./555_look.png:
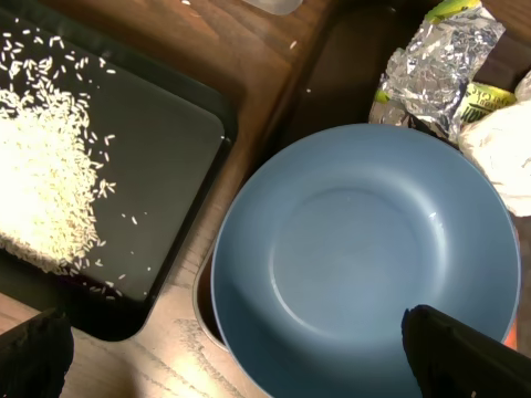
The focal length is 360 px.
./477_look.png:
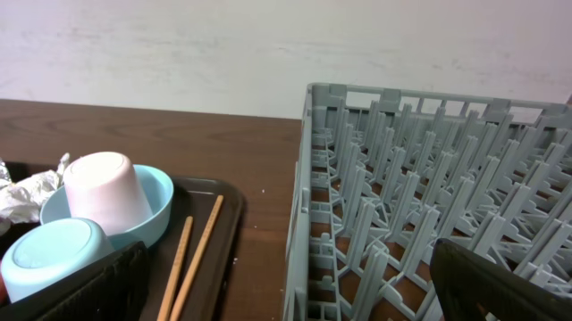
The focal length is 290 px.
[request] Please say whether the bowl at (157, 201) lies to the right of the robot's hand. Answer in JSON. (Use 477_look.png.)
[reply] {"result": false}
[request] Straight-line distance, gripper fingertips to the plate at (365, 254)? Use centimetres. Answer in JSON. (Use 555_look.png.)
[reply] {"result_cm": 20.9}
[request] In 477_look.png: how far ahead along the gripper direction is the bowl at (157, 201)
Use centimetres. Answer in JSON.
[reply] {"result_cm": 21.0}
